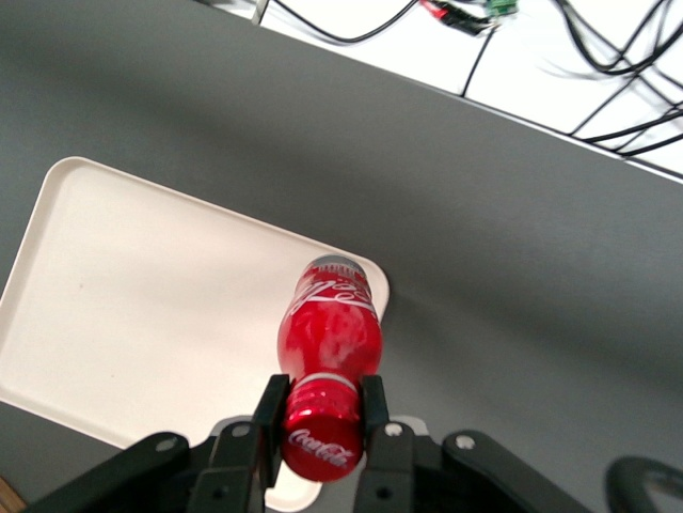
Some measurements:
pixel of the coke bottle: (328, 342)
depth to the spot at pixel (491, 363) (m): 0.415
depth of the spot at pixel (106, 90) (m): 0.437
